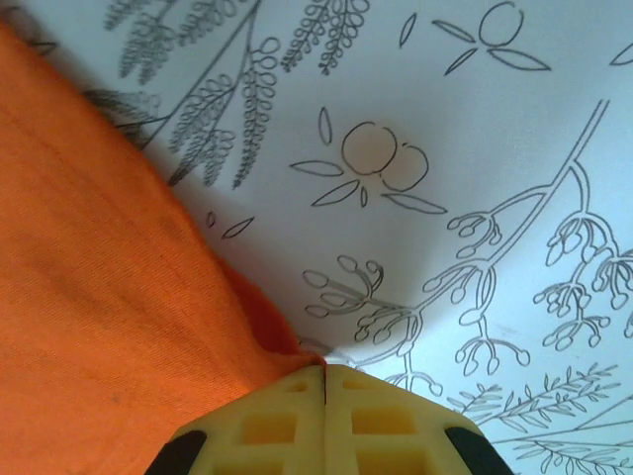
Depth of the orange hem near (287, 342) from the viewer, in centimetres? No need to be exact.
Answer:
Close to 10 centimetres.
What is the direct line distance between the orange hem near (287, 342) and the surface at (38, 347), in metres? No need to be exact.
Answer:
The distance is about 0.07 metres.
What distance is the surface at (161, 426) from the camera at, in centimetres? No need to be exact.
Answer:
Around 11 centimetres.
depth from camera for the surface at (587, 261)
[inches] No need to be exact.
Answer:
3 inches from the camera.
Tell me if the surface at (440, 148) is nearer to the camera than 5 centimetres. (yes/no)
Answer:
no
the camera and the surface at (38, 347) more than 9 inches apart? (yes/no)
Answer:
no
